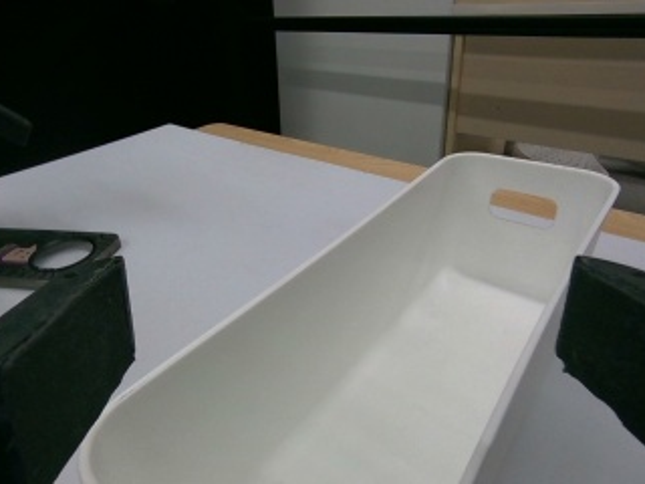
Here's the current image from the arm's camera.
Say the depth of the white bin at 402,341. (in centimeters) Digits only. 27.6
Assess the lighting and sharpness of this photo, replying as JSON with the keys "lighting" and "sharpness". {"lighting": "soft and fairly dim, with a very dark area at the upper left", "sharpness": "slightly soft, but the main shapes are clear"}
Let me check the distance from point 297,87 to the white bin at 402,341. (in centimeters) Digits only. 168.4
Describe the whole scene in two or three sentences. A long, empty white bin with rounded corners and a slot-shaped handle hole at its far end sits on a table covered with a pale sheet. Dark gripper fingers come in from the left and right edges, and part of a dark piece with a round hole shows at the left. Behind the table are a dark area, a pale grey panel and some wood-coloured surfaces.
What depth does the camera see point 597,448 at, in centimeters? Digits only. 21.2
Estimate depth: point 162,222. (in centimeters) Digits only. 43.7
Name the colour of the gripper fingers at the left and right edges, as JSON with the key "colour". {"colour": "very dark green, nearly black"}
